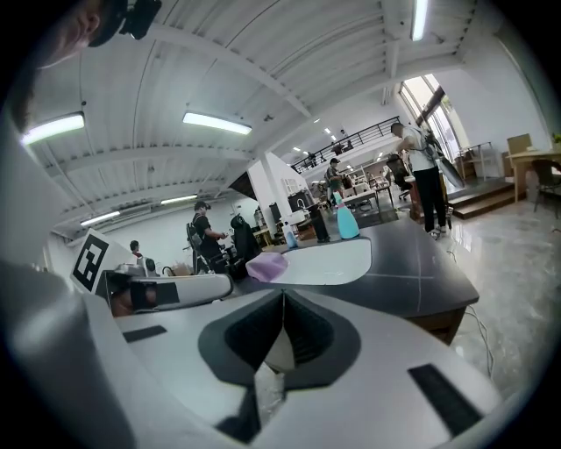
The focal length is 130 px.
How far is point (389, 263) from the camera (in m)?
0.263
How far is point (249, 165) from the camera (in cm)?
368.2
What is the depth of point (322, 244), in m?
0.607
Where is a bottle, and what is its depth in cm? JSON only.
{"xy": [347, 224], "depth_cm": 52.2}
